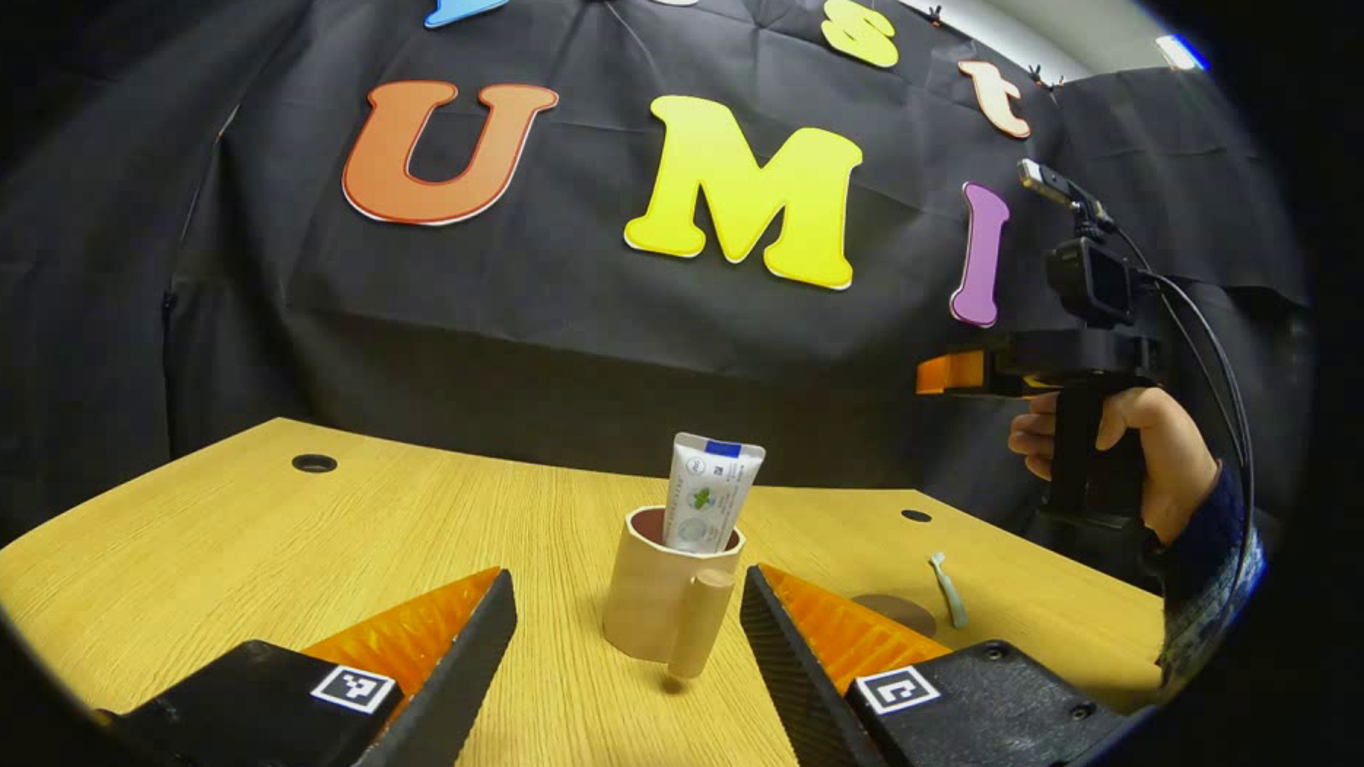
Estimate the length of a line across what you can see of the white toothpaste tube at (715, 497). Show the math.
Actual span ≈ 4.1 cm
Edge pixels: (668, 489), (743, 503)
Span in pixels = √((743 - 668)² + (503 - 489)²) = 76 px
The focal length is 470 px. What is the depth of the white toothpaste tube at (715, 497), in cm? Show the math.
Distance from the camera = focal length · actual span / span in pixels = 470 · 4.1 / 76 = 25.4 cm
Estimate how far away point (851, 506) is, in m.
0.620
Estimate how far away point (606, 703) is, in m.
0.191
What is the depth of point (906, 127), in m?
0.631
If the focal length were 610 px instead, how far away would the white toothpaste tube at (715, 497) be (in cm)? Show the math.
Distance from the camera = focal length · actual span / span in pixels = 610 · 4.1 / 76 = 32.9 cm
